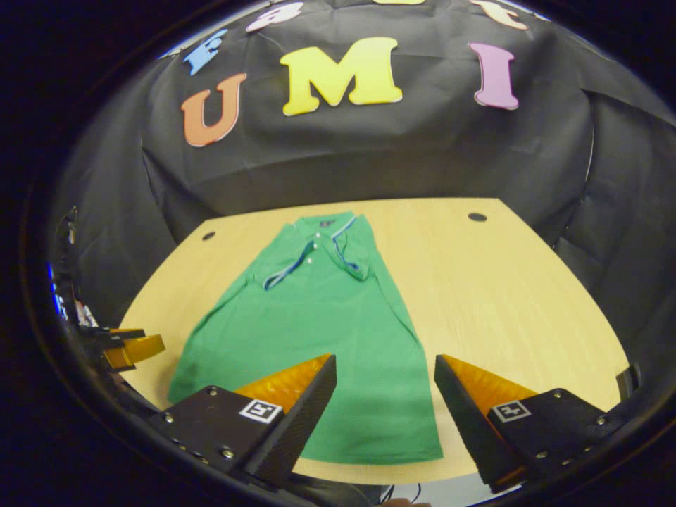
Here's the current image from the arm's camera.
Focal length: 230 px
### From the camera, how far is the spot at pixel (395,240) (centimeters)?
49.8 centimeters

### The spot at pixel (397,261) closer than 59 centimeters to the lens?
Yes

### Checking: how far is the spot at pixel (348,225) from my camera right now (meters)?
0.583 meters

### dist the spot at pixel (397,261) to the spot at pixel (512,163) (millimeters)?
553 millimeters

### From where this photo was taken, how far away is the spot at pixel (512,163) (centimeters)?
50.5 centimeters

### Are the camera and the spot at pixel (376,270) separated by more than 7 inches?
Yes

